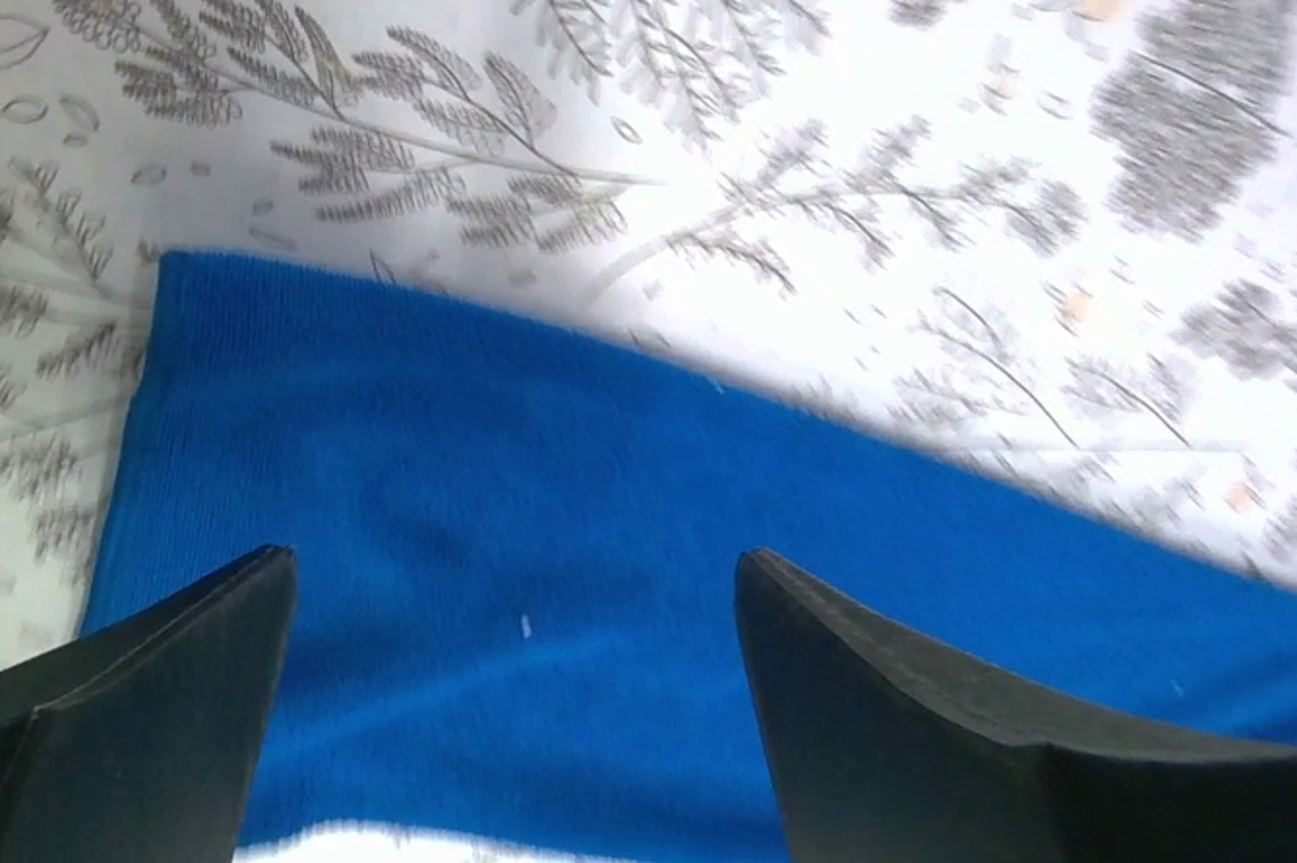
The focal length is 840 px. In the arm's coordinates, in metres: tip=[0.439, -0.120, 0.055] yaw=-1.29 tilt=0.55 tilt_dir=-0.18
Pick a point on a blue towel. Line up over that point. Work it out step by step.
Blue towel: at (515, 482)
Where the gripper would land: (464, 469)
Gap right in the picture ≈ 0.012 m
Gap up in the picture ≈ -0.005 m
Picture right, in the arm's axes = (cos(yaw), sin(yaw)) = (cos(-1.29), sin(-1.29)) = (0.277, -0.961)
Picture up, in the arm's axes = (-sin(yaw), cos(yaw)) = (0.961, 0.277)
Move = gap right × picture right + gap up × picture up = 0.012 × (0.277, -0.961) + (-0.005) × (0.961, 0.277) = (-0.001, -0.013) m
Target = tip + move = (0.439, -0.120) + (-0.001, -0.013) = (0.438, -0.133) m
Length of the move = √((-0.001)² + (-0.013)²) = 0.013 m
Lined up before moving (within 0.02 m)? 0.013 < 0.02, so yes
